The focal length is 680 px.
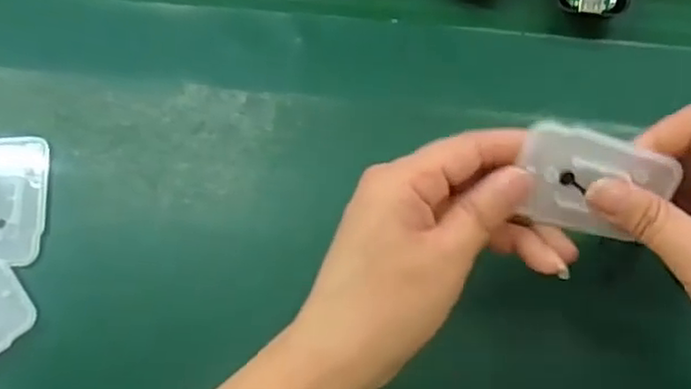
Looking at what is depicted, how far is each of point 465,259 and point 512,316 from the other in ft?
0.369

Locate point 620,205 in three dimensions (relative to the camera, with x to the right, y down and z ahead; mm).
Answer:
(110, 4, 255)

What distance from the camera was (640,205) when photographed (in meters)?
0.253

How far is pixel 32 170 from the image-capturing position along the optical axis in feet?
1.260

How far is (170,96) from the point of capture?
1.273 ft

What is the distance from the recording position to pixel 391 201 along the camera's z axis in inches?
9.70

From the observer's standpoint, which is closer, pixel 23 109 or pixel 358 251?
pixel 358 251

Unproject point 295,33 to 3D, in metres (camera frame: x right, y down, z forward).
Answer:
(-0.026, -0.093, 0.391)

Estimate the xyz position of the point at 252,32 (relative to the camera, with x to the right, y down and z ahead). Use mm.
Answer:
(-50, -93, 394)

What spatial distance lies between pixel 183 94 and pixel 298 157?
0.073 meters

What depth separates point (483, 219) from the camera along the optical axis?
0.850ft

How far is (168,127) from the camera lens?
0.382 meters

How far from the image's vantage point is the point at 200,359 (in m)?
0.351

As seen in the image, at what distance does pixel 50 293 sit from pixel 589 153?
0.272m

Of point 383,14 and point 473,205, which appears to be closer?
point 473,205

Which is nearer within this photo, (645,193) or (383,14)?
(645,193)

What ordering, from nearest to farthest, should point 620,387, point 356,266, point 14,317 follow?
point 356,266
point 620,387
point 14,317

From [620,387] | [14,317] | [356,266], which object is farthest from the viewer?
[14,317]

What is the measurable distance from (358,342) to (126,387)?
6.39 inches

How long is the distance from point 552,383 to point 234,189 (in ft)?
0.642

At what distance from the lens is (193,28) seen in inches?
15.80

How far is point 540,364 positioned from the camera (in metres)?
0.346

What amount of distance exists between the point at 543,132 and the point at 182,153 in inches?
7.99
